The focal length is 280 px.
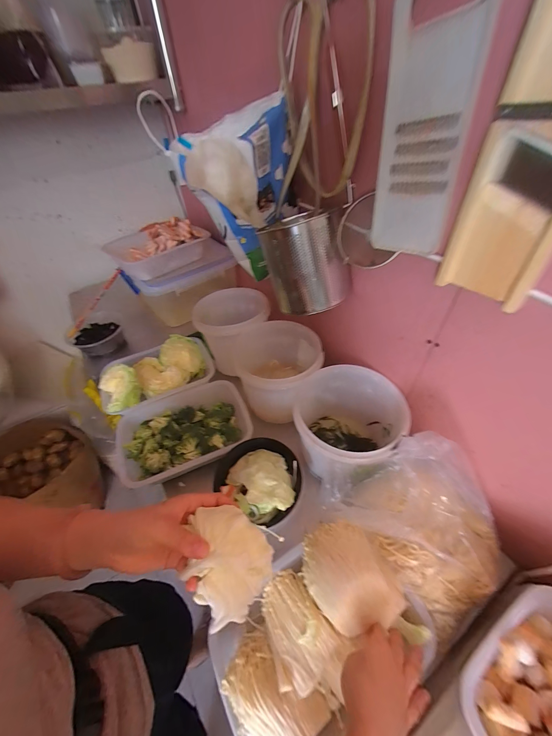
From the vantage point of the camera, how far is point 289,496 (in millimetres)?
488

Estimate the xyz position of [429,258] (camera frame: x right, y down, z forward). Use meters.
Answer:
(0.206, -0.147, 0.376)

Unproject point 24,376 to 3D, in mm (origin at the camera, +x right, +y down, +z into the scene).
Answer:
(-1202, 41, 1337)

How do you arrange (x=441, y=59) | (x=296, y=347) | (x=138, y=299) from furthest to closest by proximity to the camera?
(x=138, y=299), (x=296, y=347), (x=441, y=59)

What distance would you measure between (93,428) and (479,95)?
155.2 centimetres

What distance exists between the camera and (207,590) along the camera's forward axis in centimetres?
28.7

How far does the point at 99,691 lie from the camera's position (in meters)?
0.305

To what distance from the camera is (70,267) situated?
119.6 cm

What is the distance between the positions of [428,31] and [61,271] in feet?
4.634

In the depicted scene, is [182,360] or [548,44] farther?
[182,360]

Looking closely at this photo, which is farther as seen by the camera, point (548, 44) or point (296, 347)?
point (296, 347)

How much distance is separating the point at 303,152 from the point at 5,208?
117.3 cm

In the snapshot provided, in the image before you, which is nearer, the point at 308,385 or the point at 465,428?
the point at 465,428

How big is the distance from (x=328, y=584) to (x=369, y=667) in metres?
0.092

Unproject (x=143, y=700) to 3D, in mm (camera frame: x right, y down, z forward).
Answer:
(-157, 392, 331)

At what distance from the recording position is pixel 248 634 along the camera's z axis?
435 millimetres

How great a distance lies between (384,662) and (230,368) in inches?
26.09

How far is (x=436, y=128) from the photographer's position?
0.319 meters

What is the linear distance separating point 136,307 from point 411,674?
1.209m

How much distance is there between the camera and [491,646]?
33.3cm

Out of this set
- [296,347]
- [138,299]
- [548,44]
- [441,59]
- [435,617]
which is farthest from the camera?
[138,299]

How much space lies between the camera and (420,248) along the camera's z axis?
378 mm

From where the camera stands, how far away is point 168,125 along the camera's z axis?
1016mm
